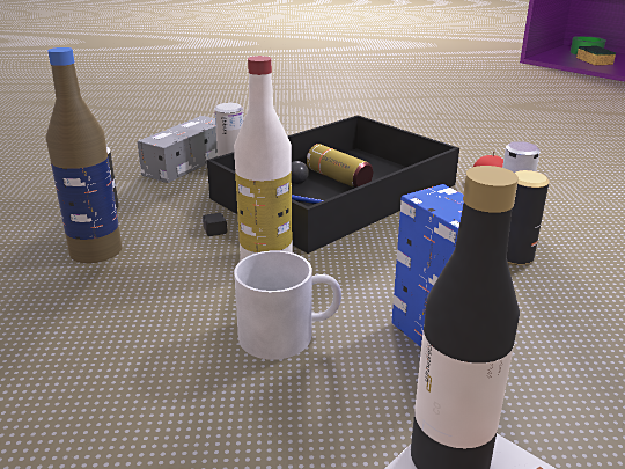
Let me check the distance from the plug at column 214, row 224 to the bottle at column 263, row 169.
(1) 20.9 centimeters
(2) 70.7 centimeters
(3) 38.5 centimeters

1

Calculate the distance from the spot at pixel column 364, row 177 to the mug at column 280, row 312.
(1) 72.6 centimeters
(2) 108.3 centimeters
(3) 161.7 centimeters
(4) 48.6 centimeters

4

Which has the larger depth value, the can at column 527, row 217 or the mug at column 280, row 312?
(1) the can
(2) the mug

1

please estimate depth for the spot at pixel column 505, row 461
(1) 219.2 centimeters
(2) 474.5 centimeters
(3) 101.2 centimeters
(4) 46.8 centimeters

4

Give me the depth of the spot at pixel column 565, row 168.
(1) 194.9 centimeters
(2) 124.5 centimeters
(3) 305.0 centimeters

2

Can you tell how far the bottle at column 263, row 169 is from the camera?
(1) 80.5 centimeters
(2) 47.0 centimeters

1

